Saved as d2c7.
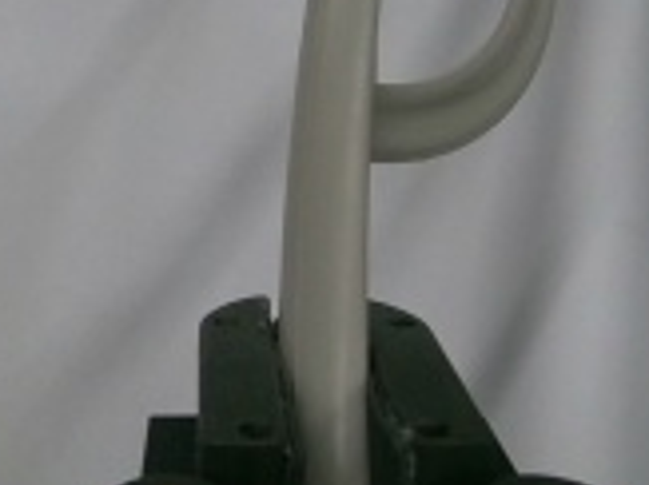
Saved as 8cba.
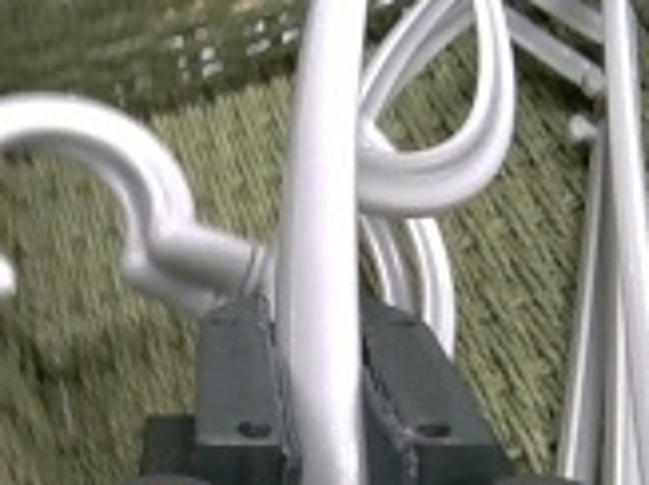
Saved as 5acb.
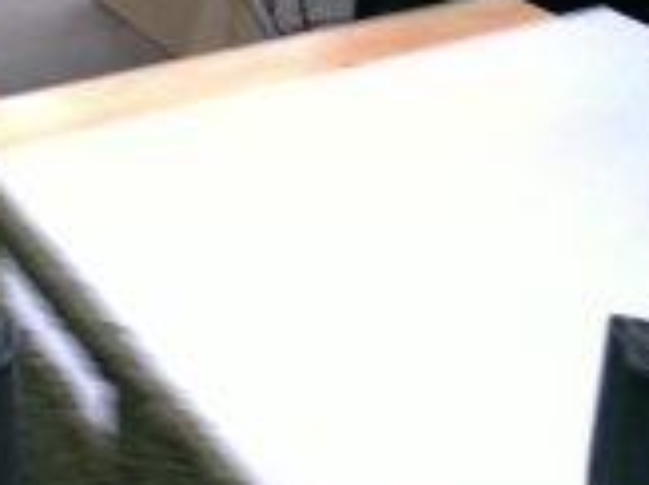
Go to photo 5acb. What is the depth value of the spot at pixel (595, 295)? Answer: About 0.431 metres
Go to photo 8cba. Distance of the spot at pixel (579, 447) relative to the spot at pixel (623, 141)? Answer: About 0.099 metres
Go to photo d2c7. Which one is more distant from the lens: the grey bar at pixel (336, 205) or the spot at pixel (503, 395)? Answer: The spot at pixel (503, 395)
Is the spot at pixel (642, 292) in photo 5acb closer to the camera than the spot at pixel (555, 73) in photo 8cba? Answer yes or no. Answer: No
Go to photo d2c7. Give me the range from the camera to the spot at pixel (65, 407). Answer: About 0.187 metres
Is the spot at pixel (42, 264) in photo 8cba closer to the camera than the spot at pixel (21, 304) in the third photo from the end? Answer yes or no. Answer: No
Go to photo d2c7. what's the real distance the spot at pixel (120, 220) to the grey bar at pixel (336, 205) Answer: About 0.131 metres
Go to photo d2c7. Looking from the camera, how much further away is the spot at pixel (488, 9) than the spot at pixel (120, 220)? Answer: About 0.037 metres
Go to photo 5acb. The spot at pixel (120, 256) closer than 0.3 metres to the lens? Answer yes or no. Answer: No
